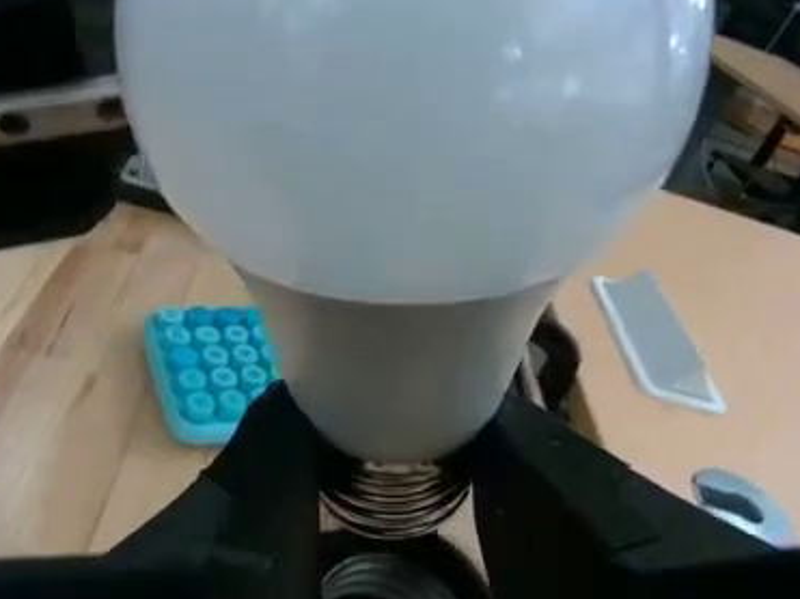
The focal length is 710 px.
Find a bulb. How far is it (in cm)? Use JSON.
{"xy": [417, 76], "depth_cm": 5.8}
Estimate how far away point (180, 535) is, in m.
0.062
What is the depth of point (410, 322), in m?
0.070
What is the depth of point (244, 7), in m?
0.059
